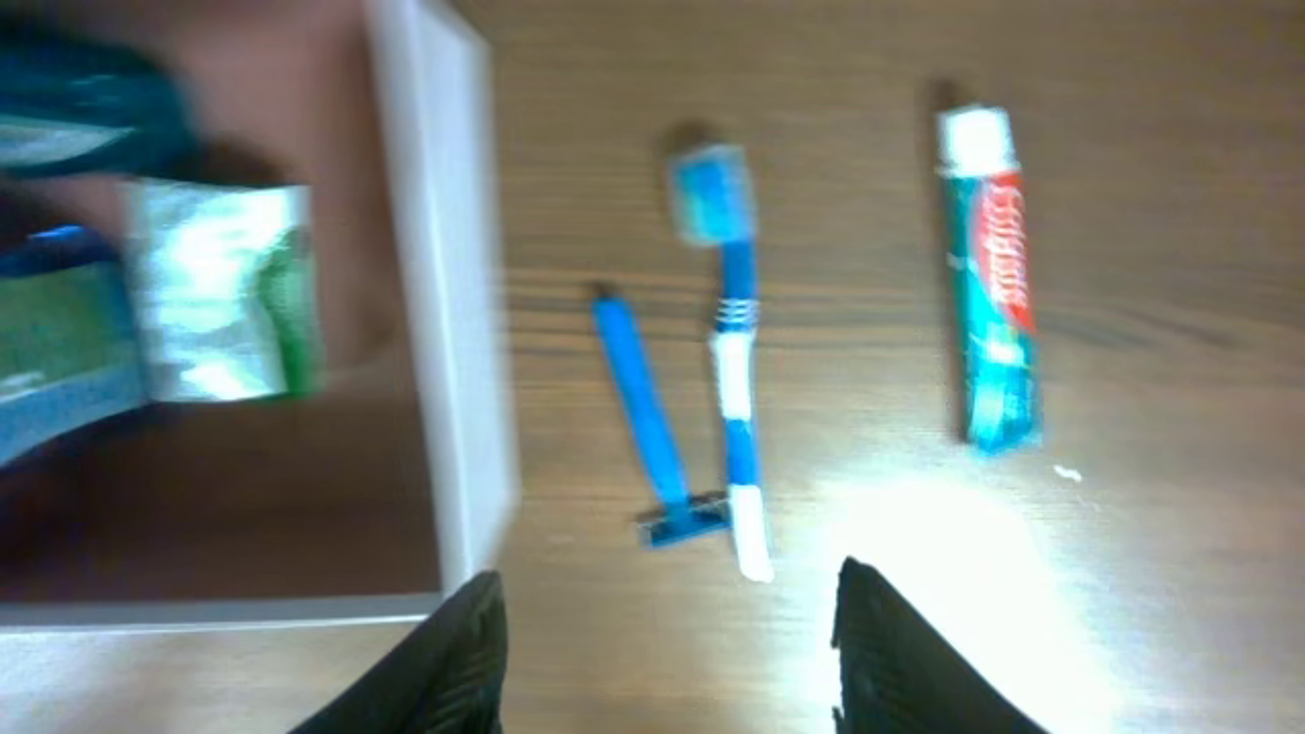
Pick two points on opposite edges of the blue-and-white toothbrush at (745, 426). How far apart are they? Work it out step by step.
Physical span ≈ 19.7 cm
Opposite edges: (705, 148), (767, 579)
Apparent span = √((767 − 705)² + (579 − 148)²) = 435 px
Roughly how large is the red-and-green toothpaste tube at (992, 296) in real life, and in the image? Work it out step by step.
Physical span ≈ 14.3 cm
Opposite edges: (975, 106), (1007, 449)
Apparent span = √((1007 − 975)² + (449 − 106)²) = 344 px
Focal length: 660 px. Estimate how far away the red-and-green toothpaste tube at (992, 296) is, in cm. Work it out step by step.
Distance = focal length × physical span ÷ apparent span = 660 × 14.3 ÷ 344 = 27.4 cm
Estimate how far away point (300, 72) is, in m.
0.26
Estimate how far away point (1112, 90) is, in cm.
26.2
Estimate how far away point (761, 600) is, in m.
0.32
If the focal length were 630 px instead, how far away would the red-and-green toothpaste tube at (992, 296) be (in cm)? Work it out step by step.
Distance = focal length × physical span ÷ apparent span = 630 × 14.3 ÷ 344 = 26.2 cm
